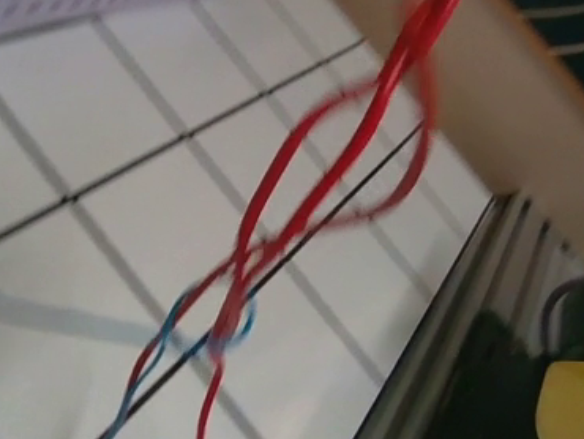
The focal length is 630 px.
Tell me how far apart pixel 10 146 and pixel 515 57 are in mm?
498

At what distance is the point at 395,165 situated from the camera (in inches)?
21.21

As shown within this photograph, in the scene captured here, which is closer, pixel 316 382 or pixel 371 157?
pixel 316 382

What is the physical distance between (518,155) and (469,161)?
0.166ft

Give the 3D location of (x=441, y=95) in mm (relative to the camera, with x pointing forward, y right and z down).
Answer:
(670, 159, -133)

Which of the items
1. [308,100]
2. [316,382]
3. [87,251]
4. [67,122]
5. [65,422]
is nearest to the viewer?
[65,422]

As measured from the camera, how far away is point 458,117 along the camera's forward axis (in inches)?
26.47

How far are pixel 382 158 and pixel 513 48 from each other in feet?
0.671

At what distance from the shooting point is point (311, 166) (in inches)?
18.12

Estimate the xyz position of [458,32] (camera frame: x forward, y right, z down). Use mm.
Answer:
(634, 169, -191)

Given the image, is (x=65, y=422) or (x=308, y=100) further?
(x=308, y=100)

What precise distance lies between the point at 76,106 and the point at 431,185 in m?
0.330

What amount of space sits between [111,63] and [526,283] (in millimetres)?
412

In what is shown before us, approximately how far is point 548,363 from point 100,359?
247 mm

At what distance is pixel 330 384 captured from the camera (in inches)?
14.68

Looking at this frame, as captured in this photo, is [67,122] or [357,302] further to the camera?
[357,302]

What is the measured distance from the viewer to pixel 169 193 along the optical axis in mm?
360

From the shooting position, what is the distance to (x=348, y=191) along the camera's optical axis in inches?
18.71

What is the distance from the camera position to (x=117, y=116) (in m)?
0.361

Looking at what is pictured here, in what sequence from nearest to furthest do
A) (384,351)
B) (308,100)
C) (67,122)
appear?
(67,122), (384,351), (308,100)

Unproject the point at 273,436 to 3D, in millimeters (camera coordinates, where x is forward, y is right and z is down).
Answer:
(331, -10, 111)

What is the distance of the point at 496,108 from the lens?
65.1 cm

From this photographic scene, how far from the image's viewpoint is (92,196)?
0.324 meters
